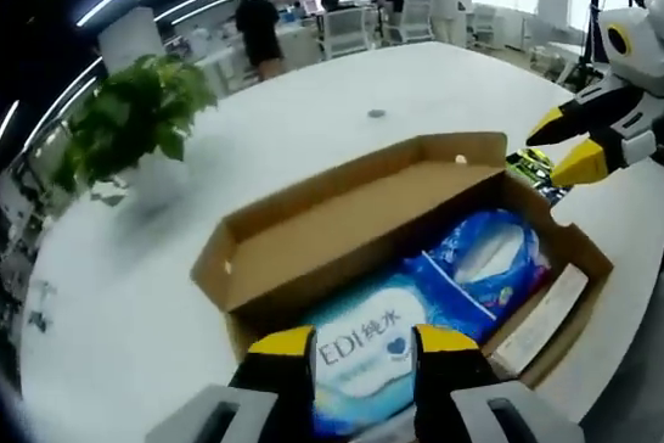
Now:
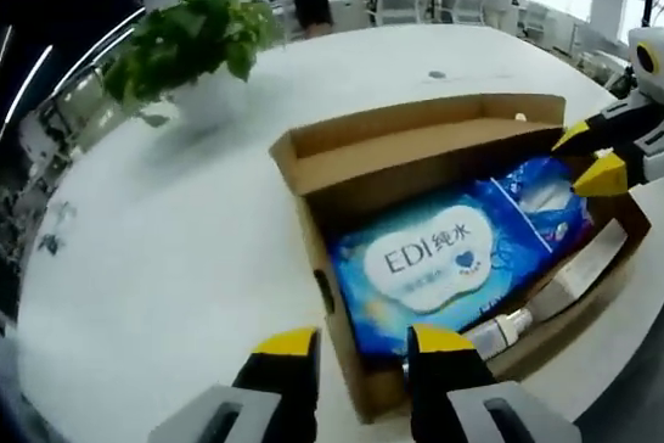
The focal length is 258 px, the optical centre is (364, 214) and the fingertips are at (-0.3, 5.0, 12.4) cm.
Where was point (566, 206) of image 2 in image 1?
[510, 266]
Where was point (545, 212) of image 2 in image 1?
[484, 280]
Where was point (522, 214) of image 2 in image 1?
[457, 288]
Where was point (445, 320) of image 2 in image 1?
[382, 405]
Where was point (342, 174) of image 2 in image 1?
[269, 283]
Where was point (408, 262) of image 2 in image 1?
[340, 354]
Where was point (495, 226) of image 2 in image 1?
[430, 303]
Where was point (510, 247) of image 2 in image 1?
[446, 323]
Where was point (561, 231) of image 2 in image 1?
[505, 296]
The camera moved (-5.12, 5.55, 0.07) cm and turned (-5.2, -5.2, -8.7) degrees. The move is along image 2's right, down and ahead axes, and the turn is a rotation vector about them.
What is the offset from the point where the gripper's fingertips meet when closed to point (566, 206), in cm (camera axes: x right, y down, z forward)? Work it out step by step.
Same point in image 1: (510, 266)
Lens distortion: too large to triangulate
Depth by eye ~ 20.2 cm
Right of the camera ~ 20.4 cm
Down from the camera ~ -0.9 cm
Offset = (right, down, depth) - fingertips = (20.4, -0.9, 20.2) - (-0.3, 5.0, 12.4) = (20.7, -5.9, 7.8) cm
Between the fingers? no
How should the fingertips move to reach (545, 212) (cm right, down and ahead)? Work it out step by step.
Same point in image 1: (484, 280)
Lens distortion: too large to triangulate
Depth by eye ~ 19.3 cm
Right of the camera ~ 16.5 cm
Down from the camera ~ -0.2 cm
Offset = (right, down, depth) - fingertips = (16.5, -0.2, 19.3) - (-0.3, 5.0, 12.4) = (16.8, -5.2, 6.9) cm
Between the fingers? no
